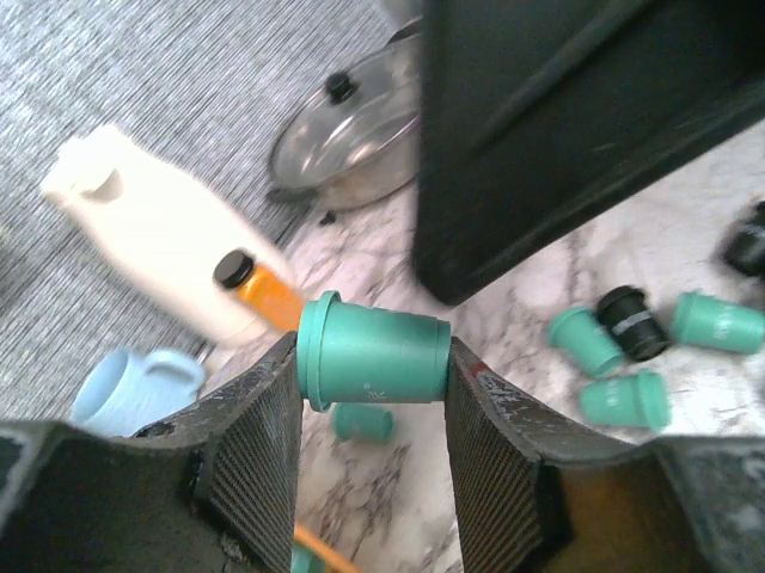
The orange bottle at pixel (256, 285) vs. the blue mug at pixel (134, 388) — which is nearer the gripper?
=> The orange bottle
